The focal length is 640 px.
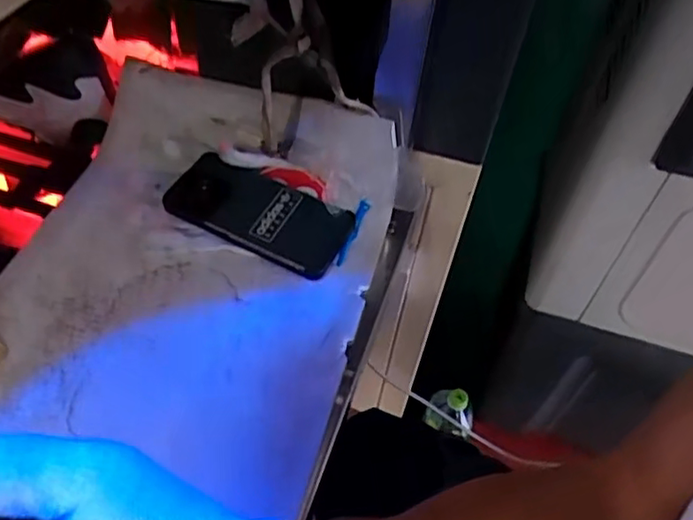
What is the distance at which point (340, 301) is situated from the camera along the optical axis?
0.542 metres

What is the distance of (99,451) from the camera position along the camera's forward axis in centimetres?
24.2

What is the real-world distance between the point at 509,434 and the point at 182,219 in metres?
0.794

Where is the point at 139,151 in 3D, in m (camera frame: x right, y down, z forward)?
(-0.205, -0.107, 0.624)

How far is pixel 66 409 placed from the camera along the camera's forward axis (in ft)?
1.486

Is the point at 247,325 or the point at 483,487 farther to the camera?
the point at 247,325

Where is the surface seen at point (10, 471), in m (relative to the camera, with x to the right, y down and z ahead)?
(-0.118, 0.074, 0.221)

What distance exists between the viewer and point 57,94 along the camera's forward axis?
62.1 cm

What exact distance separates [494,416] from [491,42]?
0.686 m

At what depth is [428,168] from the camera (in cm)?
64.5

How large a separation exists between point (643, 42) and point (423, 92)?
8.62 inches

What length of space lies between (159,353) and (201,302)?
2.25 inches

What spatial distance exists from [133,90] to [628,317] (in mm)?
641

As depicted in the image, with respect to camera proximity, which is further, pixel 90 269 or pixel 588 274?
pixel 588 274

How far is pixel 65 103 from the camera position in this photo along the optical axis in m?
0.627

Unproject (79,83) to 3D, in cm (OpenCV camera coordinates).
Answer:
(-26.2, -17.2, 61.3)

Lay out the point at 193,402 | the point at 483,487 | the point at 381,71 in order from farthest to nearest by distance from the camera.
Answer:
the point at 381,71
the point at 193,402
the point at 483,487

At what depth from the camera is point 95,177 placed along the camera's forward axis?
0.615m

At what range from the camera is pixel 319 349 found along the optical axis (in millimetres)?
513

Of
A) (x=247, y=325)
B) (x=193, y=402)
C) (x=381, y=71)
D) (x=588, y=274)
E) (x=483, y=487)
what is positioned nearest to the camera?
(x=483, y=487)

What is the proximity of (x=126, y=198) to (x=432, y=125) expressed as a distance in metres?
0.296

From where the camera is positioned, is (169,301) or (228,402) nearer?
(228,402)

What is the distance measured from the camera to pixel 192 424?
1.494 feet
